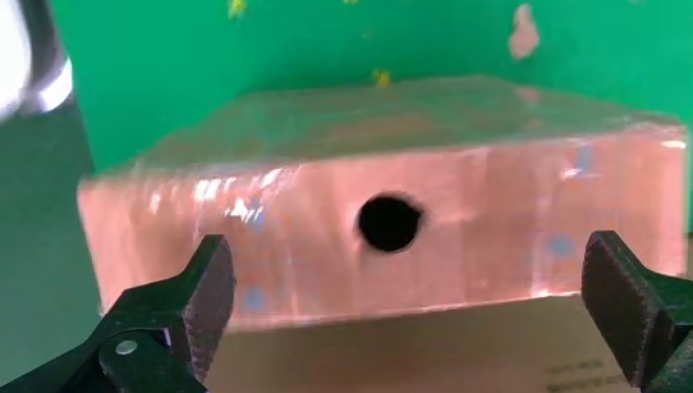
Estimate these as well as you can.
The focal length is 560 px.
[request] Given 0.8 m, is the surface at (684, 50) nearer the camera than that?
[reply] yes
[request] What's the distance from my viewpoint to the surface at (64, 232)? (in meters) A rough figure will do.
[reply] 0.45 m
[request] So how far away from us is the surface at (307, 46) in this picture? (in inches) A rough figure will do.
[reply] 15 in
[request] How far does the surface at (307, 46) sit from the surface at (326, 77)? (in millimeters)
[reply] 24 mm
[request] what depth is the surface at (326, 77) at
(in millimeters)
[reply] 393 mm
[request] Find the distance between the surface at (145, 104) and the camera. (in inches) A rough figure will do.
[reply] 16 in
